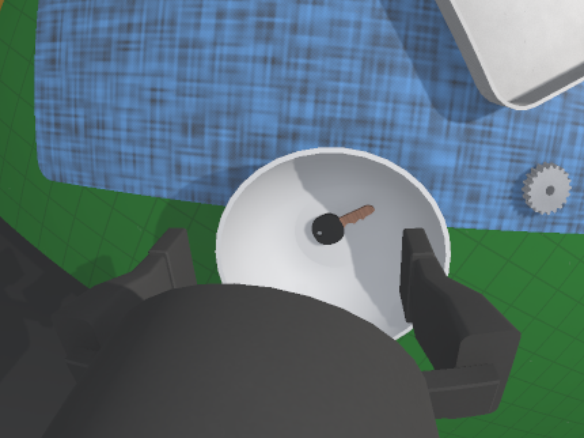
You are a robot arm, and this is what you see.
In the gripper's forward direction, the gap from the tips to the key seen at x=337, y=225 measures 14 centimetres.
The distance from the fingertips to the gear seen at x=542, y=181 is 21 centimetres.
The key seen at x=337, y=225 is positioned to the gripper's right.
